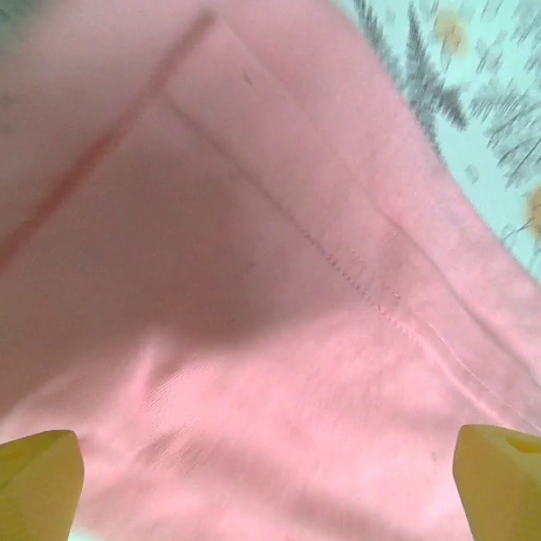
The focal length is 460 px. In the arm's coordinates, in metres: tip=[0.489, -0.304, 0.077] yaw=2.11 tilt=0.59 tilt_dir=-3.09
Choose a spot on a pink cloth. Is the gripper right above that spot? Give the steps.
Pink cloth: at (180, 239)
Where the gripper would land: (221, 405)
Offset right in the image ≈ -0.012 m
Offset up in the image ≈ 0.050 m
Image right, in the arm's axes = (cos(yaw), sin(yaw)) = (cos(2.11), sin(2.11)) = (-0.513, 0.858)
Image up, in the arm's axes = (-sin(yaw), cos(yaw)) = (-0.858, -0.513)
Move = offset right × image right + offset up × image up = -0.012 × (-0.513, 0.858) + 0.050 × (-0.858, -0.513) = (-0.037, -0.036) m
New position = tip + move = (0.489, -0.304) + (-0.037, -0.036) = (0.452, -0.340) m
Distance to move = √((-0.037)² + (-0.036)²) = 0.052 m
Lined up (within 0.02 m)? 0.052 ≥ 0.02, so no
